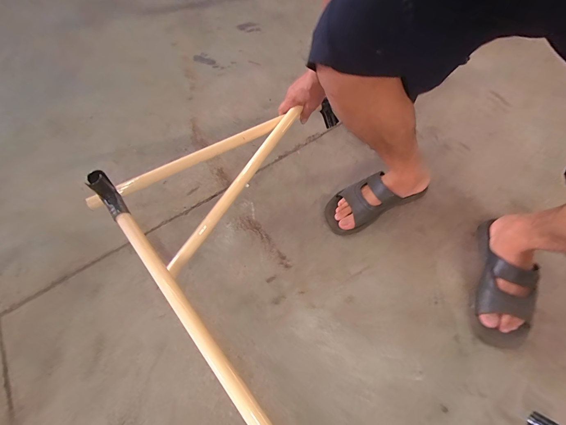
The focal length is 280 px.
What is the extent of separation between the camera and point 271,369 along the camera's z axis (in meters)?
0.549

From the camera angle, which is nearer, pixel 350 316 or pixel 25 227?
pixel 350 316

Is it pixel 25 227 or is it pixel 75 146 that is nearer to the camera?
pixel 25 227

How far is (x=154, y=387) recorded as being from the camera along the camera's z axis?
0.554 m

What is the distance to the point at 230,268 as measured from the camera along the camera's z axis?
26.53 inches

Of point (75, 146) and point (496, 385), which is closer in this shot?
point (496, 385)

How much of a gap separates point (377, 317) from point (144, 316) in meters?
0.498

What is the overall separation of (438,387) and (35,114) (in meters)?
1.320

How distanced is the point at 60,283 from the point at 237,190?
47.5cm

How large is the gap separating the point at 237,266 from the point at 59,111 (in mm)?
874

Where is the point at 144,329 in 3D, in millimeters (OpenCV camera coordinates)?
(-297, 249, 608)

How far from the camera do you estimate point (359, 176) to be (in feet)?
2.510

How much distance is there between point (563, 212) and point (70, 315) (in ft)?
3.088

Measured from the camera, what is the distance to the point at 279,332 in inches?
23.02

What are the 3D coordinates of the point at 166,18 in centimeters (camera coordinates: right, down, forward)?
(-48.7, -81.1, 118.5)

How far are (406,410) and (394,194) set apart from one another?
16.64 inches

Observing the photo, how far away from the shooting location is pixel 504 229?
596 mm

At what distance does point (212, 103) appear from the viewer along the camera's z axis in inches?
36.53

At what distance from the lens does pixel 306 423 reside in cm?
50.4

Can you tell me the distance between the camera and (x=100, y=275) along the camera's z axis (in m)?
0.670

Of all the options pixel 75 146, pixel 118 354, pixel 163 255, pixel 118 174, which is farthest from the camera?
pixel 75 146

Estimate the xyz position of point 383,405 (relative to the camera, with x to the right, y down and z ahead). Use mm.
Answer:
(183, 350, 515)

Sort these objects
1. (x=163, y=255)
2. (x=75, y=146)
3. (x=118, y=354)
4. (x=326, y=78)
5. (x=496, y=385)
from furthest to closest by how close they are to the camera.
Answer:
(x=75, y=146) > (x=163, y=255) > (x=118, y=354) > (x=496, y=385) > (x=326, y=78)
